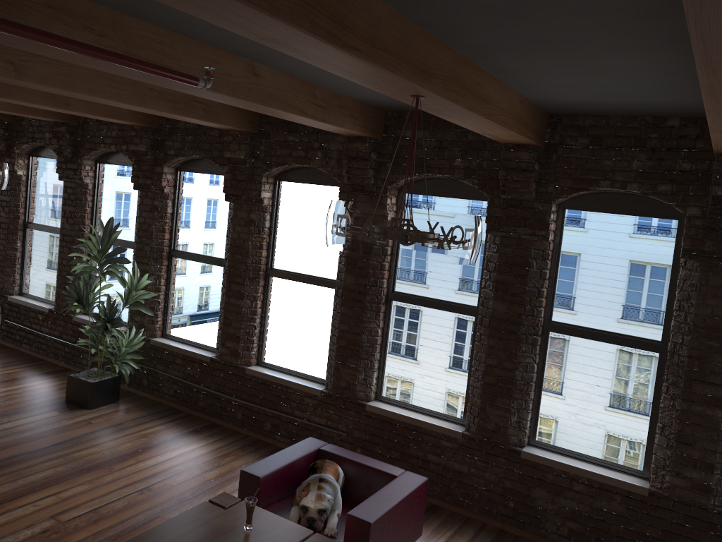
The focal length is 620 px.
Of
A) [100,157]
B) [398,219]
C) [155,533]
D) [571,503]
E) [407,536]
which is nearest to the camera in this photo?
[398,219]

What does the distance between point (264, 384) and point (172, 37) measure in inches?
155

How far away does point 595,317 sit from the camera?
4961 millimetres

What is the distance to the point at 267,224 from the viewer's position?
21.4ft

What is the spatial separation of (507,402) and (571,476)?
0.72 metres

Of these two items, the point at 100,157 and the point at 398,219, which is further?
the point at 100,157

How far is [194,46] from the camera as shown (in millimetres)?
3642

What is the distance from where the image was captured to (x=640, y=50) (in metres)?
2.88

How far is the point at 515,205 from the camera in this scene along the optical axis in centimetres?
500

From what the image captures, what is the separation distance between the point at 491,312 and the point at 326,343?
1.83m

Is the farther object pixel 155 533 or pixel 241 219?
pixel 241 219

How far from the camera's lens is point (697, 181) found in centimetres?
439

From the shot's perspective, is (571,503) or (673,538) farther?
(571,503)

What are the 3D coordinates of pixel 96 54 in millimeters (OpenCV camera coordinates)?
(-1034, -733, 2445)

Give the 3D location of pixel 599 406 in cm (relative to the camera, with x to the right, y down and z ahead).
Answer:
(188, 130, 493)

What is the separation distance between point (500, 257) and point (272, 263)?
2.54m

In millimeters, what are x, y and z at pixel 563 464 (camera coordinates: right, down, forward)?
(1584, 1744, 4897)

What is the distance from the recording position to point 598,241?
4942 mm

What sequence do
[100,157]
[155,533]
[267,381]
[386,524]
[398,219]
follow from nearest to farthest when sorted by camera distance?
[398,219]
[155,533]
[386,524]
[267,381]
[100,157]

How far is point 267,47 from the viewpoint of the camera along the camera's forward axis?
3643mm

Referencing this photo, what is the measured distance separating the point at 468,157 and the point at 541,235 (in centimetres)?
89

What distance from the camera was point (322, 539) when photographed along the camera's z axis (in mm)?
3695

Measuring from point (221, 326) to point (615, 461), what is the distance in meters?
4.04
